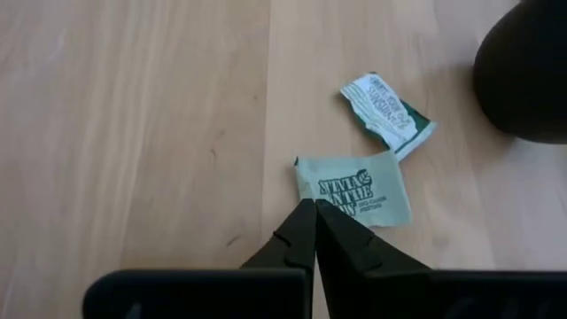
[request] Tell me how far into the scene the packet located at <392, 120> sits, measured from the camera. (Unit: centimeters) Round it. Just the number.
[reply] 16
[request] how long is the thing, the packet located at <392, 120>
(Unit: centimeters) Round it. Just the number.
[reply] 5
